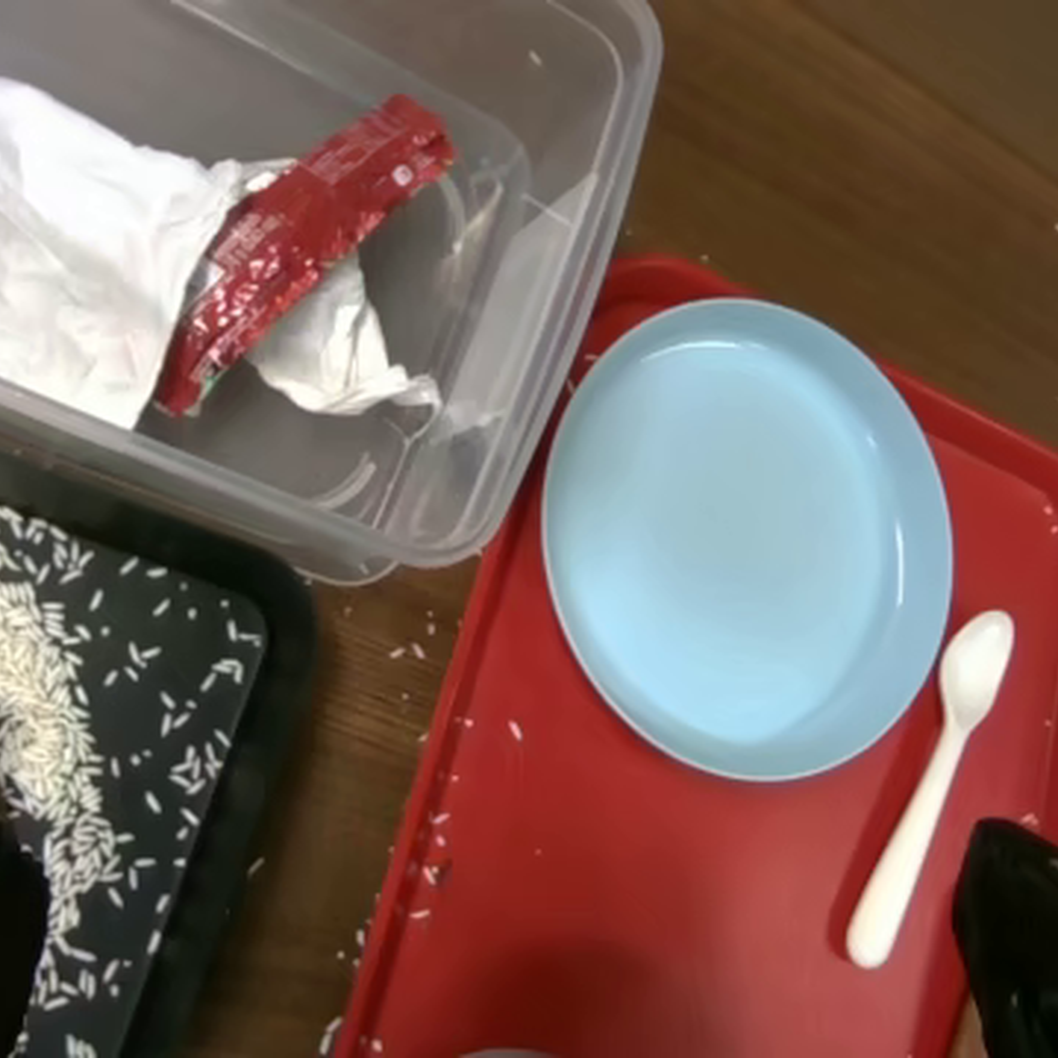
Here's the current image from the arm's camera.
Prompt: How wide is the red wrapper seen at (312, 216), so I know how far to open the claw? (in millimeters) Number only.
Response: 34

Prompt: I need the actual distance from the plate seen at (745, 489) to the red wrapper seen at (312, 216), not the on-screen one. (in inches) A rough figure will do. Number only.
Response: 8

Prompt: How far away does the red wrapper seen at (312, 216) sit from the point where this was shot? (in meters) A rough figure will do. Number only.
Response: 0.30

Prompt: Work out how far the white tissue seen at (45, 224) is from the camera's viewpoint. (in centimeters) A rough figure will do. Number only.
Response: 29

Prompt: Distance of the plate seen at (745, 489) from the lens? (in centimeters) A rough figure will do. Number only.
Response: 38

